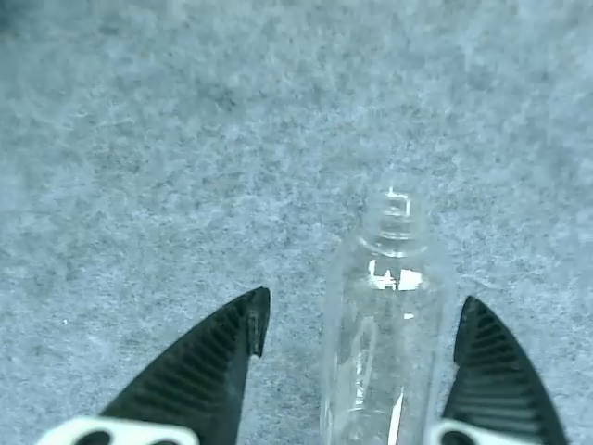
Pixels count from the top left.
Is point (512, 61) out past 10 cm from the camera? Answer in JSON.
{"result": true}

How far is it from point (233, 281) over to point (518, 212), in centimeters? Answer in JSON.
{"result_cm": 10.7}

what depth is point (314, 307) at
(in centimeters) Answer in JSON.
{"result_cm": 16.5}

